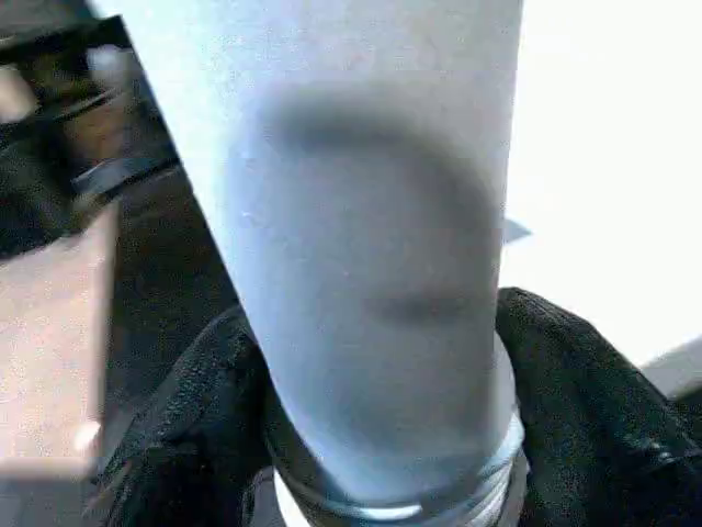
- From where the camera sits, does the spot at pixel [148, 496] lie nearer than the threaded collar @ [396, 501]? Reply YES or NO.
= YES.
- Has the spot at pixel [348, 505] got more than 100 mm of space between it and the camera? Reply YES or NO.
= NO.
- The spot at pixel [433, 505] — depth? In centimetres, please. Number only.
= 7.8
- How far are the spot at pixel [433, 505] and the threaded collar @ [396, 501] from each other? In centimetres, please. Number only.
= 0.7
